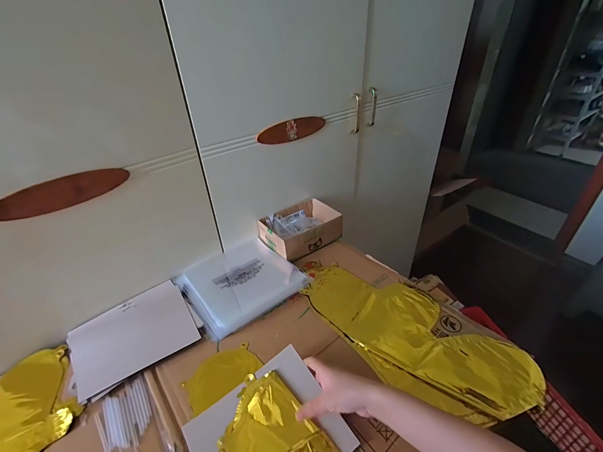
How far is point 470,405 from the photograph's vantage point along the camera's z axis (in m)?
0.450

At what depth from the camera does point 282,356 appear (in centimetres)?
47.9

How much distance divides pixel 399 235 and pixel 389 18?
0.931 metres

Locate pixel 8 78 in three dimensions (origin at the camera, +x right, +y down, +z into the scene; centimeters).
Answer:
(-52.1, -26.2, 52.7)

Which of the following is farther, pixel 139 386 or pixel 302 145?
pixel 302 145

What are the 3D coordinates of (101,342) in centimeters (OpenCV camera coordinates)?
(-37.0, 21.7, 54.8)

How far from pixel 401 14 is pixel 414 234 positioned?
3.008 ft

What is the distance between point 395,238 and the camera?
1512 millimetres

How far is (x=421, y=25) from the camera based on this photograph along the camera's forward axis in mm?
1031

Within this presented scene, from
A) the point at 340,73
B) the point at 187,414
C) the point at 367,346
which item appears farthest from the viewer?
the point at 340,73

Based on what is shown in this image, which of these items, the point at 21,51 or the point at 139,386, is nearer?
the point at 139,386

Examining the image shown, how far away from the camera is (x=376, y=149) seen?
1369 mm

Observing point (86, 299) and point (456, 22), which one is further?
point (456, 22)

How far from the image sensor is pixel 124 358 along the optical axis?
20.59 inches

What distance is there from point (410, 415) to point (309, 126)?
605 millimetres

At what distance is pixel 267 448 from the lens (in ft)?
1.318

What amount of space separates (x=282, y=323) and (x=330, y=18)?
0.703 metres

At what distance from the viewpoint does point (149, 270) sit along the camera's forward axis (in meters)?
0.653

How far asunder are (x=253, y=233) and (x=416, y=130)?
832 millimetres

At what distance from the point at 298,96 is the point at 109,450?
79.7 centimetres

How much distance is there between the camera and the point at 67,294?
22.27 inches

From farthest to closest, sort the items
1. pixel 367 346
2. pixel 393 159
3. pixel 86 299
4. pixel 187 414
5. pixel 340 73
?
pixel 393 159 → pixel 340 73 → pixel 86 299 → pixel 367 346 → pixel 187 414

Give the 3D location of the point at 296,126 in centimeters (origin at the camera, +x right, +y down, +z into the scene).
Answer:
(-1.2, -23.5, 69.9)
